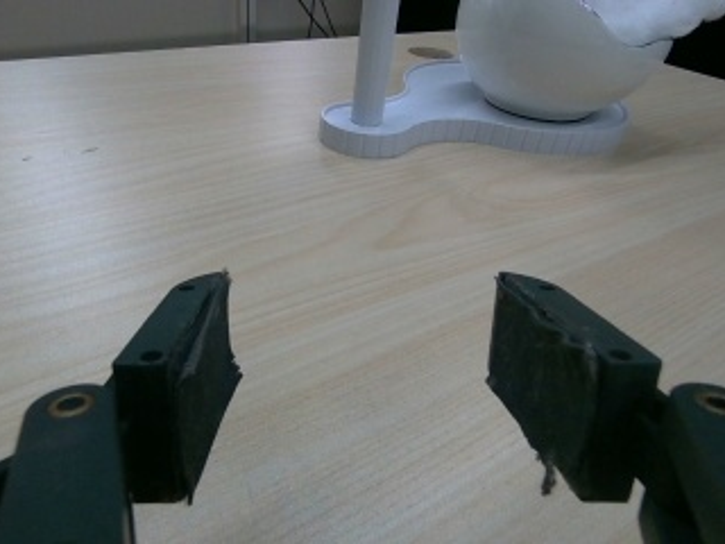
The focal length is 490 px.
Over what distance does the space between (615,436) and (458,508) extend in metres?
0.07

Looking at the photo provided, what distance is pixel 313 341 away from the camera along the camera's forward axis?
17.3 centimetres

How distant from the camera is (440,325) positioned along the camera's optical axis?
18.9cm

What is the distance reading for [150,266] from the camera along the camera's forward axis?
0.19 metres

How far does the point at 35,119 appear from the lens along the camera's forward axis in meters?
0.29

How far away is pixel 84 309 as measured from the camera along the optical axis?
6.67 inches

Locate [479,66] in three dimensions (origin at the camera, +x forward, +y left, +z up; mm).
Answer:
(331, -76, 135)

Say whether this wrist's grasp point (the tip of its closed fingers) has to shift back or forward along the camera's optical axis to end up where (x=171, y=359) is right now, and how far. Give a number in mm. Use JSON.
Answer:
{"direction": "back", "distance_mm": 47}

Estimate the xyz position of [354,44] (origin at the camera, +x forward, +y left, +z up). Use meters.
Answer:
(0.528, 0.010, 0.245)

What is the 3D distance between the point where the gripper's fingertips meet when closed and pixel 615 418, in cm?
5.6

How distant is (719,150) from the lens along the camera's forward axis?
378mm

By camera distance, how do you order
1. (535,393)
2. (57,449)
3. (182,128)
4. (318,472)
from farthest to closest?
(182,128), (318,472), (535,393), (57,449)

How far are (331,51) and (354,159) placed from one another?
25.4 cm

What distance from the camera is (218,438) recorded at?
0.14 metres

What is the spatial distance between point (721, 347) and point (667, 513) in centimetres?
16.6

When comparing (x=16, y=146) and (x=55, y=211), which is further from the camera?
(x=16, y=146)

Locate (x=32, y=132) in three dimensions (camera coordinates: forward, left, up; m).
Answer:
(0.277, 0.198, 0.084)

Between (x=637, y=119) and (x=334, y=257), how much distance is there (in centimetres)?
33.3

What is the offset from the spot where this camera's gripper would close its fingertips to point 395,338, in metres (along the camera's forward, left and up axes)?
(0.066, -0.012, -0.017)

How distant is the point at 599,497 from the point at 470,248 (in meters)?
0.16

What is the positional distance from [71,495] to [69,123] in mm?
312

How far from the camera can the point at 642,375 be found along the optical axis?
71 millimetres

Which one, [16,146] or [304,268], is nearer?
[304,268]

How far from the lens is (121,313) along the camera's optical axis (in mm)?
170

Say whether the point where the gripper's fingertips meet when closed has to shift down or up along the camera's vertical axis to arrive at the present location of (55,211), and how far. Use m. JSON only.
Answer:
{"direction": "up", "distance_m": 0.035}

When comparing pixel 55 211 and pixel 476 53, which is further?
pixel 476 53

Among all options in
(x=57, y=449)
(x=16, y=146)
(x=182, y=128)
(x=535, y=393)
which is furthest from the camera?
(x=182, y=128)
